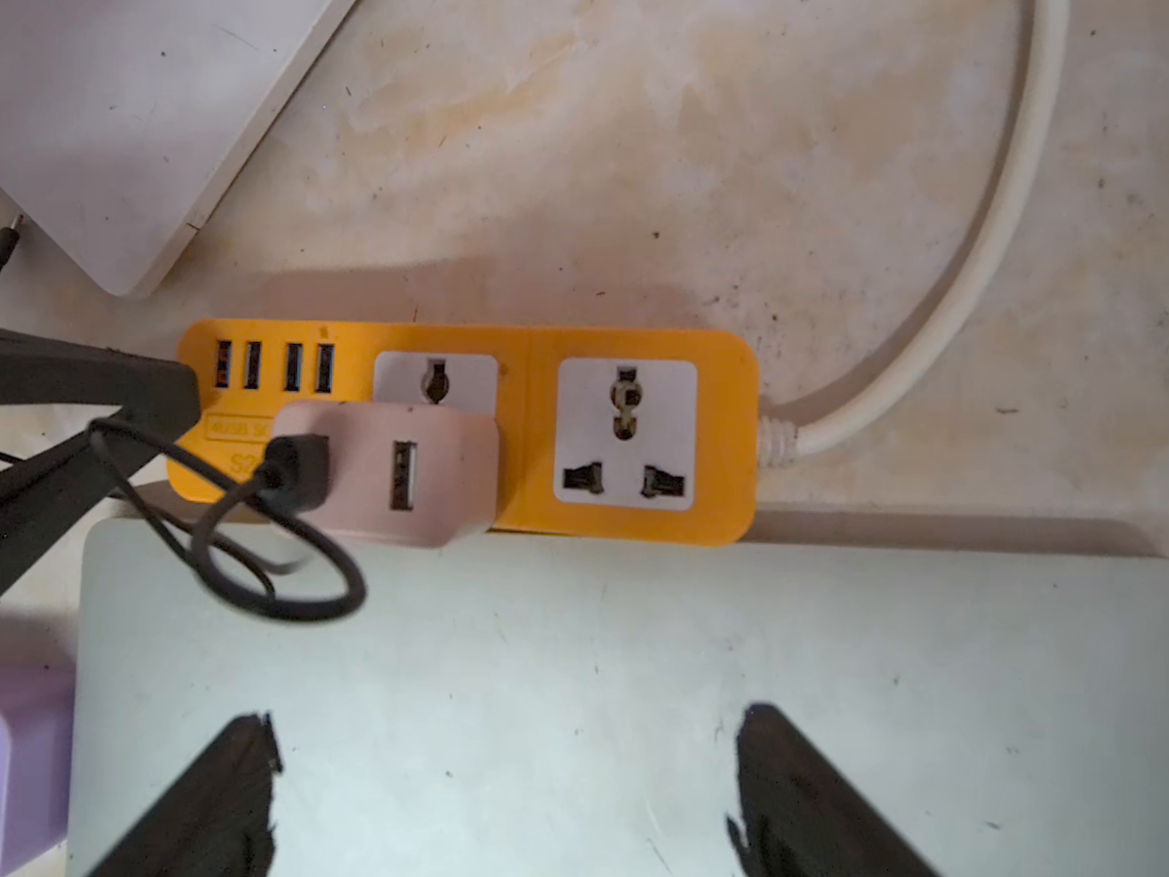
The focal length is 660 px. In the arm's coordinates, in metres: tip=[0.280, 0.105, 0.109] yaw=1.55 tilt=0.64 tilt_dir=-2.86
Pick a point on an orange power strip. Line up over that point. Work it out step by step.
Orange power strip: pixel (726, 427)
Spot straight below the gripper: (567, 646)
Offset right in the picture ≈ 0.041 m
Offset up in the picture ≈ 0.053 m
Picture right, in the arm's axes = (cos(yaw), sin(yaw)) = (cos(1.55), sin(1.55)) = (0.021, 1.000)
Picture up, in the arm's axes = (-sin(yaw), cos(yaw)) = (-1.000, 0.021)
Move = offset right × picture right + offset up × picture up = 0.041 × (0.021, 1.000) + 0.053 × (-1.000, 0.021) = (-0.052, 0.042) m
Goal = tip + move = (0.280, 0.105) + (-0.052, 0.042) = (0.228, 0.147) m
Distance to move = √((-0.052)² + 0.042²) = 0.067 m
Lined up before the move (within 0.02 m)? 0.067 ≥ 0.02, so no
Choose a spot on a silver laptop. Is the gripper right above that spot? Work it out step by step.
Silver laptop: pixel (669, 630)
Spot straight below the gripper: (567, 646)
Offset right in the picture ≈ 0.027 m
Offset up in the picture ≈ 0.006 m
Picture right, in the arm's axes = (cos(yaw), sin(yaw)) = (cos(1.55), sin(1.55)) = (0.021, 1.000)
Picture up, in the arm's axes = (-sin(yaw), cos(yaw)) = (-1.000, 0.021)
Move = offset right × picture right + offset up × picture up = 0.027 × (0.021, 1.000) + 0.006 × (-1.000, 0.021) = (-0.005, 0.027) m
Goal = tip + move = (0.280, 0.105) + (-0.005, 0.027) = (0.275, 0.132) m
Distance to move = √((-0.005)² + 0.027²) = 0.027 m
Lined up (within 0.02 m)? 0.027 ≥ 0.02, so no
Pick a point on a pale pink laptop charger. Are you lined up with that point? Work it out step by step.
Pale pink laptop charger: pixel (396, 472)
Spot straight below the gripper: (567, 646)
Offset right in the picture ≈ -0.025 m
Offset up in the picture ≈ 0.041 m
Picture right, in the arm's axes = (cos(yaw), sin(yaw)) = (cos(1.55), sin(1.55)) = (0.021, 1.000)
Picture up, in the arm's axes = (-sin(yaw), cos(yaw)) = (-1.000, 0.021)
Move = offset right × picture right + offset up × picture up = -0.025 × (0.021, 1.000) + 0.041 × (-1.000, 0.021) = (-0.042, -0.024) m
Goal = tip + move = (0.280, 0.105) + (-0.042, -0.024) = (0.238, 0.081) m
Distance to move = √((-0.042)² + (-0.024)²) = 0.048 m
Lined up (within 0.02 m)? 0.048 ≥ 0.02, so no
